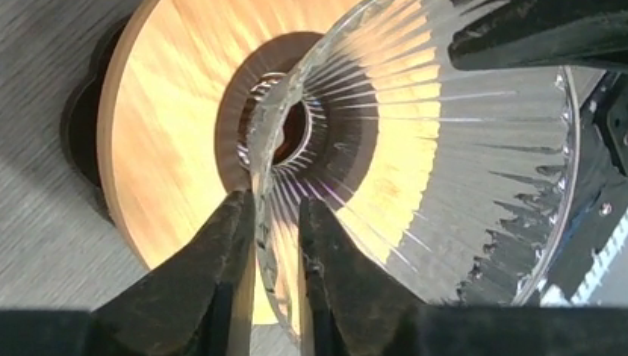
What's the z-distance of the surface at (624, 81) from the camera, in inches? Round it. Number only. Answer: 19
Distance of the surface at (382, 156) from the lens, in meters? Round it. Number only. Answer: 0.19
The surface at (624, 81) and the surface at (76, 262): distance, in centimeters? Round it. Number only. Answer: 40
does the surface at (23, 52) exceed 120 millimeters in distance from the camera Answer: yes
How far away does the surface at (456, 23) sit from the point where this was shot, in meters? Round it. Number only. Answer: 0.15
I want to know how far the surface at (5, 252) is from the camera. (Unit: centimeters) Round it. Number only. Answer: 24
